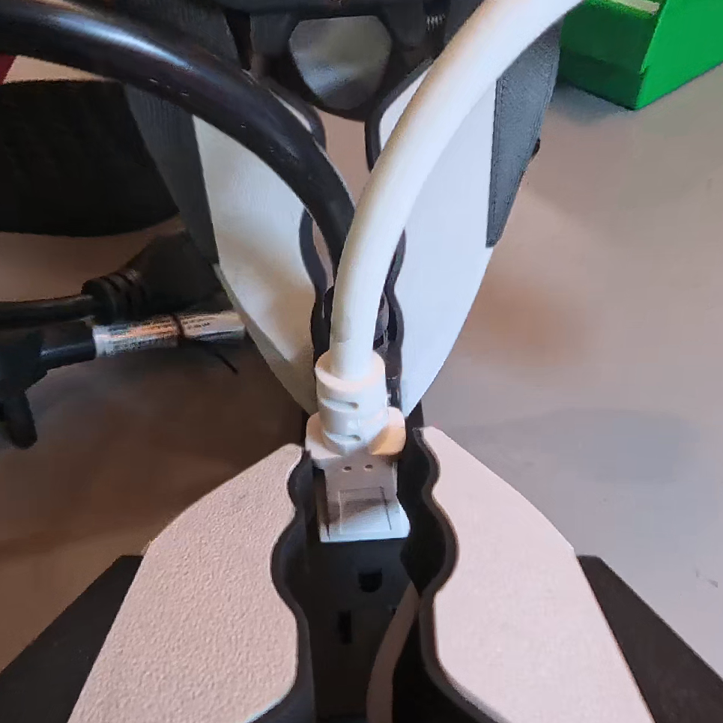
Q1. Determine whether the spot at pixel (371, 61) is positioned farther from the camera than the spot at pixel (69, 3). Return a boolean.
A1. true

Q2. The spot at pixel (71, 400) and the spot at pixel (608, 670): which one is nearer to the camera? Tell me briefly.
A2. The spot at pixel (608, 670) is nearer.

Q3. distance from camera to the spot at pixel (647, 538)? Tell me briefly.
A3. Somewhere near 17.7 centimetres.

Q4. The spot at pixel (579, 453) — depth? Tell me briefly.
A4. About 20.2 centimetres.

Q5. Tell me the distance between the camera and the spot at pixel (200, 71). Tell me briefly.
A5. Roughly 9.5 centimetres from the viewpoint.

